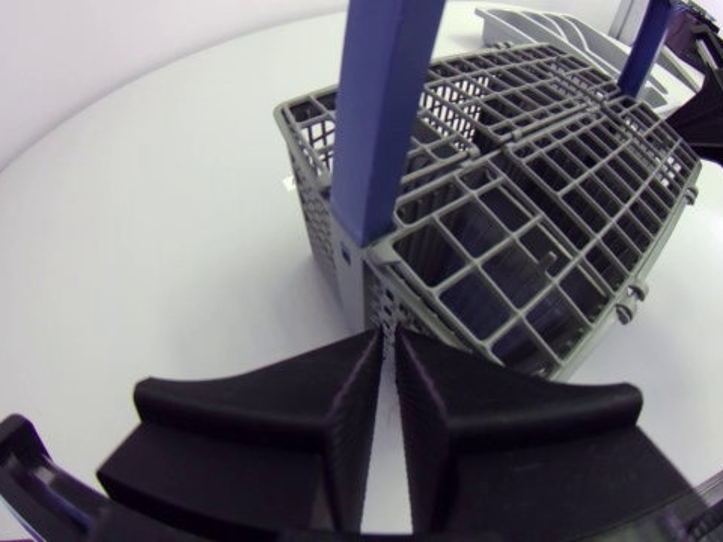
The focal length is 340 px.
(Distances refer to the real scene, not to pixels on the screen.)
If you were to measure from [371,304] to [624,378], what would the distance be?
20.2 cm

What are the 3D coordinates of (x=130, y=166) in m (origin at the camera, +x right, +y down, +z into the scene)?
(-0.245, -0.103, 0.287)

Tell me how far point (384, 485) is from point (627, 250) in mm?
168

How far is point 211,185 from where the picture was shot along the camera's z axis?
0.885 ft

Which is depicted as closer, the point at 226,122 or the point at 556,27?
the point at 226,122

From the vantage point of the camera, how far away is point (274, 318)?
214 mm

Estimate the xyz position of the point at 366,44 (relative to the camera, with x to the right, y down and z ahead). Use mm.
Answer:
(0, -46, 58)

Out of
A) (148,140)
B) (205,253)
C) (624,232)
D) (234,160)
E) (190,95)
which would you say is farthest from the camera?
(190,95)

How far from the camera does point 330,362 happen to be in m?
0.072

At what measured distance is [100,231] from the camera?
0.812 feet

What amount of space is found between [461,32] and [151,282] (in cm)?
55.6

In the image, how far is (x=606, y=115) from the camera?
137 mm

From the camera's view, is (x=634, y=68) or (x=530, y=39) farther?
(x=530, y=39)

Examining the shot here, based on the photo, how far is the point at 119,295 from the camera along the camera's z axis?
0.218m

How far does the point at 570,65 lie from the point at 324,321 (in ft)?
0.758

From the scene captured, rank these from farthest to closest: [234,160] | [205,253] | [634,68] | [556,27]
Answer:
[556,27], [234,160], [205,253], [634,68]

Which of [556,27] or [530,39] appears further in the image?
[556,27]

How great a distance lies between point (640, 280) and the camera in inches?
3.64

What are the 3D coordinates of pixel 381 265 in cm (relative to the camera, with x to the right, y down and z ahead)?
(0.6, -0.2, 10.0)

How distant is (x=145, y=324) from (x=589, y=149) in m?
0.287

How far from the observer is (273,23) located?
0.455 metres

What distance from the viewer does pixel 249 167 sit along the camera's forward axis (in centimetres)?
27.9

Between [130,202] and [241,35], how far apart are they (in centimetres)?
37.4
